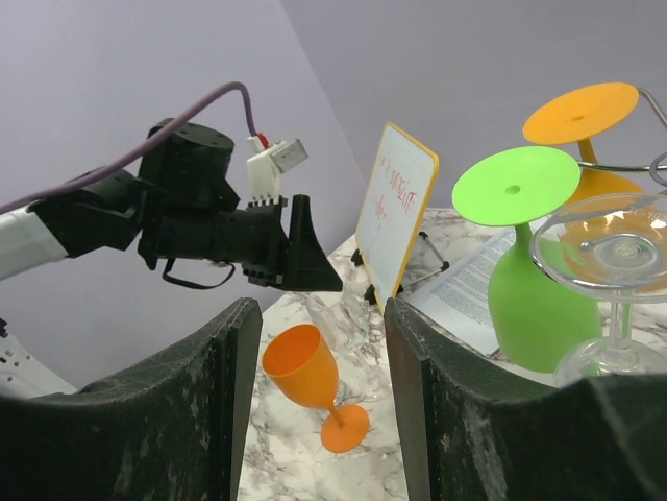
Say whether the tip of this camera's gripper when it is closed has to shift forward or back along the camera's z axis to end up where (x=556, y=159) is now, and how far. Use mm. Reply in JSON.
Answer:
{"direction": "forward", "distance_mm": 103}

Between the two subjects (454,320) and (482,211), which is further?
(454,320)

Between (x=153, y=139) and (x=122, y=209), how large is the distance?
0.219 ft

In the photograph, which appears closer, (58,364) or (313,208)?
(58,364)

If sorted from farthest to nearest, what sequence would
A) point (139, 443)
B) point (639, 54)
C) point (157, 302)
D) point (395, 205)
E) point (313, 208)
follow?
point (313, 208)
point (157, 302)
point (395, 205)
point (639, 54)
point (139, 443)

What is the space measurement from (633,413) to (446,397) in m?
0.03

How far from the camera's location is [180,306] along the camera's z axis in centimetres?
86.6

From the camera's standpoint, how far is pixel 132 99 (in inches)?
29.97

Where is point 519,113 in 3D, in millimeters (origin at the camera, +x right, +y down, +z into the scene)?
(312, -239, 692)

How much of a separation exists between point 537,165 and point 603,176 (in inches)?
4.01

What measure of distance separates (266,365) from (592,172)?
1.305 feet

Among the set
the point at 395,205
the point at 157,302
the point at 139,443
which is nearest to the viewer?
the point at 139,443

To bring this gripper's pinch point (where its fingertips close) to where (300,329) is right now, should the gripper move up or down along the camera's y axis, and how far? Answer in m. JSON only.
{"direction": "down", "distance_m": 0.079}

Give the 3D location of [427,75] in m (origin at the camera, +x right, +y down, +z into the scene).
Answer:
(0.173, -0.337, 0.770)

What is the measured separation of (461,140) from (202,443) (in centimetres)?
82.5

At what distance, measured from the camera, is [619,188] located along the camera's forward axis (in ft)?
1.03

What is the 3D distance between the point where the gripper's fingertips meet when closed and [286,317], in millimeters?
745

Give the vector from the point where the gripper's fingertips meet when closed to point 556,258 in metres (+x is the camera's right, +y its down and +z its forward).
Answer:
(0.105, -0.017, 0.034)

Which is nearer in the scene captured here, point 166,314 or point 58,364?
point 58,364

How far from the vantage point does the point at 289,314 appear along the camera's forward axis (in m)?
0.88

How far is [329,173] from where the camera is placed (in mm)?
1060

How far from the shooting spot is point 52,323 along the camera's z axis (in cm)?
72.7

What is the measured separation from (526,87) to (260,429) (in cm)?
69.6

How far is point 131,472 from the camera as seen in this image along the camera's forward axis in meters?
0.06

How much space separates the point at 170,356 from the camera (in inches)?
3.58

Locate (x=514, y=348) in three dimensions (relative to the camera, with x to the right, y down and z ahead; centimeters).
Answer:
(14.4, 7.7, 33.0)

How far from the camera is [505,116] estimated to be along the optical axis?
0.71 metres
